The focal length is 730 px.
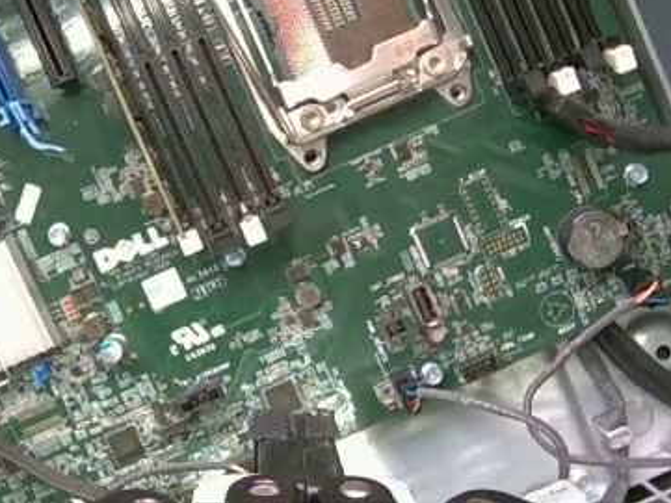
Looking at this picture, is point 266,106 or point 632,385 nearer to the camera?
point 266,106

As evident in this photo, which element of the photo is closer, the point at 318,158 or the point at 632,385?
the point at 318,158

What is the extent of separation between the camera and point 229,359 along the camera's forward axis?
26.1 centimetres

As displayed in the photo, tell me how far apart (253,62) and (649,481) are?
0.693ft

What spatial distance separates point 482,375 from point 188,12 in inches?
6.49

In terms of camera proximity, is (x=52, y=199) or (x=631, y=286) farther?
(x=631, y=286)

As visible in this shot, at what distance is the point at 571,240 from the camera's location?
0.869 ft

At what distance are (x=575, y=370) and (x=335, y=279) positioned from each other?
0.337 ft

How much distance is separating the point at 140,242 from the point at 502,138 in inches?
5.26

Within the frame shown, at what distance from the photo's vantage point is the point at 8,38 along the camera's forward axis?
0.24m

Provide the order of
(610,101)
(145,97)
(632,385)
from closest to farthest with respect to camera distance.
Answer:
(145,97) < (610,101) < (632,385)

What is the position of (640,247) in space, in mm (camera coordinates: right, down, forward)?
(108, -2, 274)

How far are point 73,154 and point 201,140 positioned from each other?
0.05 metres

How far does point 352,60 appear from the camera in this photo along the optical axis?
0.833 ft

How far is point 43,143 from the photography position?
0.781 ft

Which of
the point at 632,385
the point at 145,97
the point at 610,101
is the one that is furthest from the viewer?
the point at 632,385

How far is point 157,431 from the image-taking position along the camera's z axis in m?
0.26

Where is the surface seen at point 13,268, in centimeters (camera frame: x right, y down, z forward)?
(-10.9, 0.6, 23.9)

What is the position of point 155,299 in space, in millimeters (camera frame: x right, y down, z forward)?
(-64, 17, 256)

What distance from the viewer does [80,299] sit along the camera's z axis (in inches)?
9.96

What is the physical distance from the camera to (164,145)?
252 millimetres

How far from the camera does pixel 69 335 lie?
0.832 ft

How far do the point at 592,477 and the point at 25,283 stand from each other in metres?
0.22
